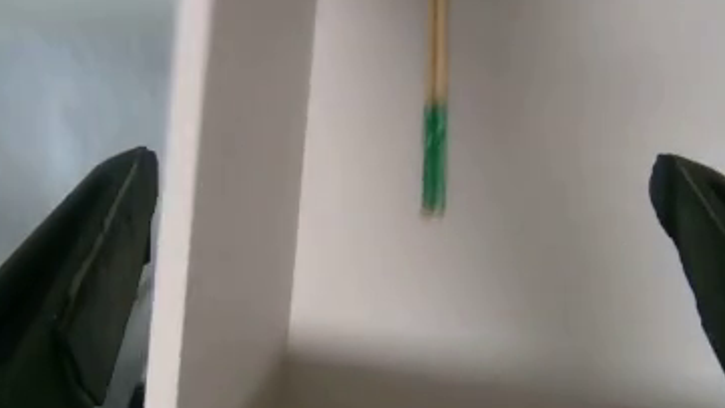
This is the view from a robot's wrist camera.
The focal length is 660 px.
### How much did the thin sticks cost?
Can't tell from the photo.

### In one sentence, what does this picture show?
It shows a pair of slender wooden-looking sticks with green ends in a pale, box-like space, framed by two dark gripper fingers.

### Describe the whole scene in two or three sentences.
The view looks into a plain, pale compartment resembling a drawer or box, with a raised wall on the left. Two thin, light-brown sticks with green ends lie together near the top. Dark gripper fingers reach in from the left and right edges, and a blurry grey-blue area is visible beyond the wall.

### is the spot at pixel (x=462, y=19) more distant from the lens than the spot at pixel (x=33, y=121)
Nope.

### Need the closer of the spot at pixel (x=181, y=218) and the point at (x=434, y=157) to the camera.
spot at pixel (x=181, y=218)

### Please tell me the depth of the spot at pixel (x=334, y=260) as seen from the camera. Measure in centimeters. Round it. Just the number.
43

